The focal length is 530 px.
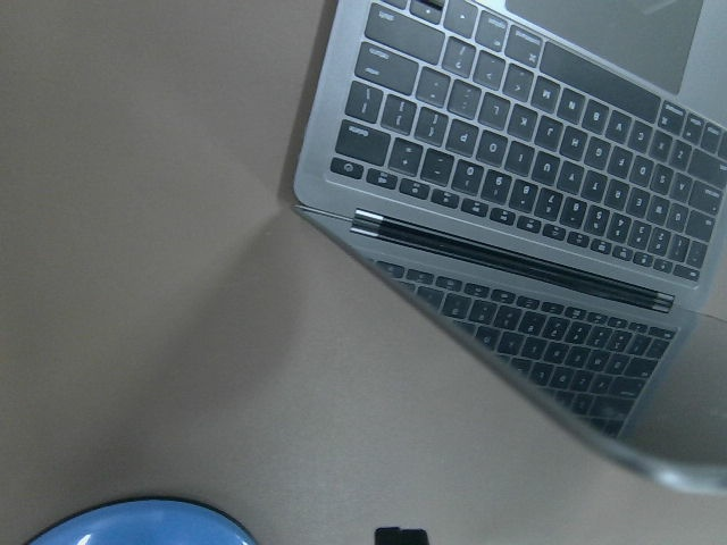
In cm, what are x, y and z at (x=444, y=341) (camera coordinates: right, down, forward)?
(4.6, 3.8, 30.3)

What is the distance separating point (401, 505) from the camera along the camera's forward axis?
0.310 metres

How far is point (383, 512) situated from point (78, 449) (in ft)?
0.546

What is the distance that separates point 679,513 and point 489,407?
21.8 centimetres

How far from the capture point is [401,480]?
1.009 ft

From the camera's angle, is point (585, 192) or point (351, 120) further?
point (585, 192)

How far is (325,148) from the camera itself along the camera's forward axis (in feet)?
0.822

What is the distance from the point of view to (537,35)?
284 millimetres

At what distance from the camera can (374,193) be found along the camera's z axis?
10.39 inches

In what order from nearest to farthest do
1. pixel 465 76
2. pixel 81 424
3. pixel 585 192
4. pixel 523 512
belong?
pixel 81 424 < pixel 465 76 < pixel 585 192 < pixel 523 512

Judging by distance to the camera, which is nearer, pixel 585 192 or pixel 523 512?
pixel 585 192

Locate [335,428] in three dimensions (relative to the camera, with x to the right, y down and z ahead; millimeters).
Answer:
(-15, 83, 286)

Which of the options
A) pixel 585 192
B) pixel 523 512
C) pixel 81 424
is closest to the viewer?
pixel 81 424

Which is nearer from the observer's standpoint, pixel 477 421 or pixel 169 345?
pixel 169 345

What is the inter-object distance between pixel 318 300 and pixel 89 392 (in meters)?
0.113

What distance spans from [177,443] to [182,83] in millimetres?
168

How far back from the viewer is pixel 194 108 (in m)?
0.235

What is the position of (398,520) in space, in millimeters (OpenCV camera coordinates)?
(20, 145, 312)

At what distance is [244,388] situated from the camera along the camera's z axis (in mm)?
264

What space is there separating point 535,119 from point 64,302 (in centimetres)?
25.2

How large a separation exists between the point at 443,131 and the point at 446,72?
0.096ft

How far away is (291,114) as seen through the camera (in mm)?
250

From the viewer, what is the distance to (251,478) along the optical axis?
0.895 feet
